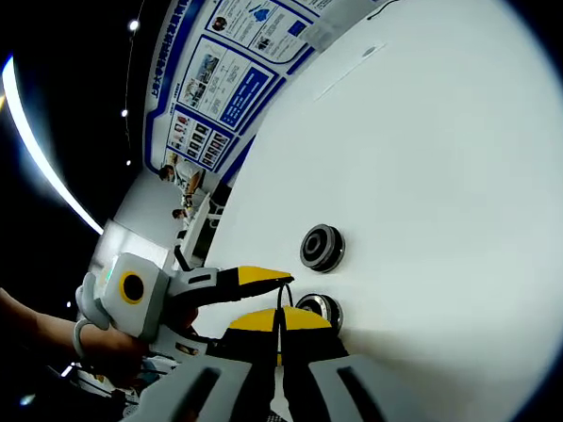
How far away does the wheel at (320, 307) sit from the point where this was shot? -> roughly 13.4 centimeters
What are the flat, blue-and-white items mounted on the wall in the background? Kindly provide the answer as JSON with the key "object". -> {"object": "posters"}
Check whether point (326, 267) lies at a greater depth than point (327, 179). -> no
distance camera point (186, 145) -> roughly 305.1 centimeters
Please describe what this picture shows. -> The picture shows grippers with yellow-tipped fingers over a white table bearing round, dark metallic parts, with people and blue-and-white wall posters in the background.
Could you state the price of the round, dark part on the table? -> The price of the part cannot be determined from the photo.
